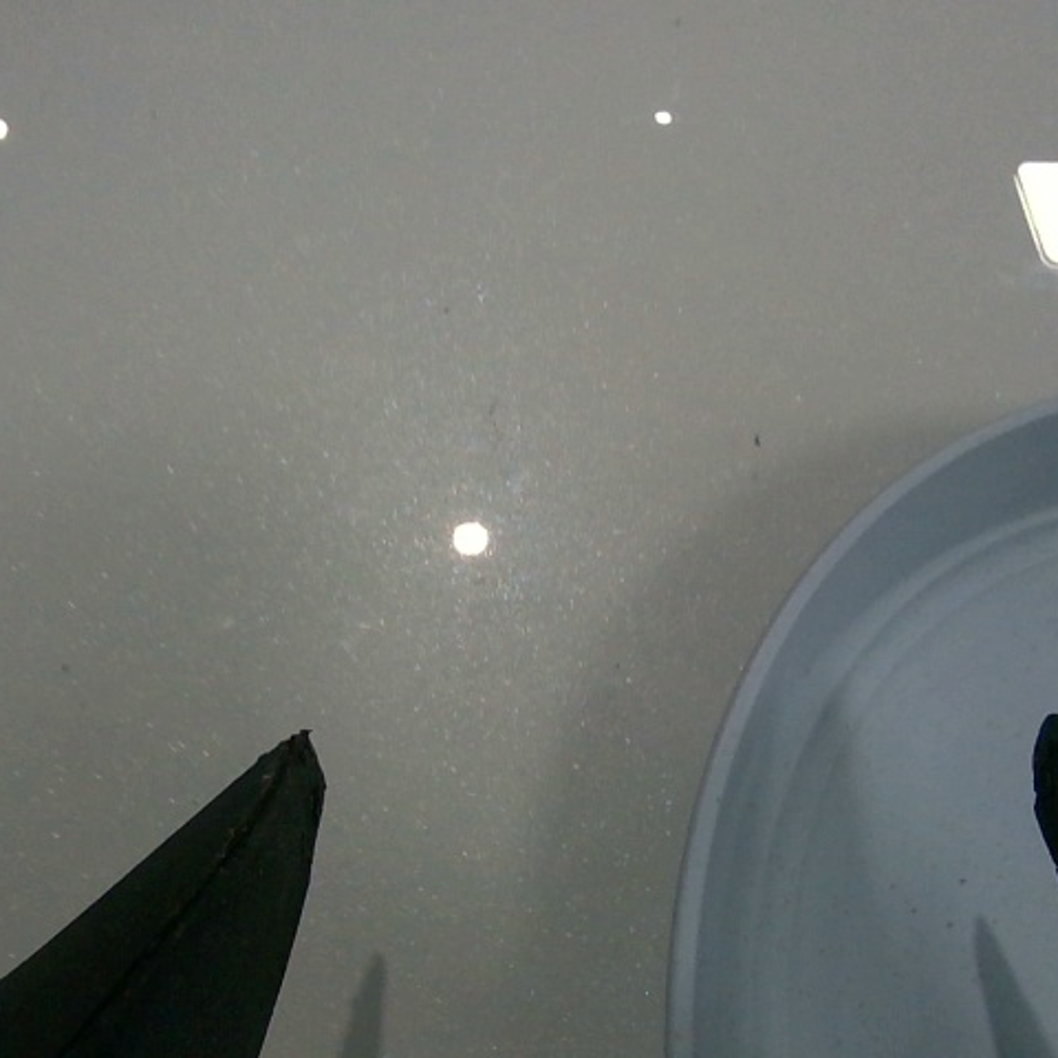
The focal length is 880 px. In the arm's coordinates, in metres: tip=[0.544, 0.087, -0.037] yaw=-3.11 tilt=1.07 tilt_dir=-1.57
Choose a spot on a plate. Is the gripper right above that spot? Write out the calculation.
Plate: at (926, 730)
Where the gripper would land: (613, 803)
Offset right in the image ~ 0.050 m
Offset up in the image ~ 0.012 m
Image right, in the arm's axes = (cos(yaw), sin(yaw)) = (cos(-3.11), sin(-3.11)) = (-1.000, -0.032)
Image up, in the arm's axes = (-sin(yaw), cos(yaw)) = (0.032, -1.000)
Move = offset right * image right + offset up * image up = 0.050 * (-1.000, -0.032) + 0.012 * (0.032, -1.000) = (-0.050, -0.014) m
New position = tip + move = (0.544, 0.087) + (-0.050, -0.014) = (0.494, 0.073) m
Length of the move = sqrt((-0.050)**2 + (-0.014)**2) = 0.052 m
Lined up (within 0.02 m)? 0.052 >= 0.02, so no
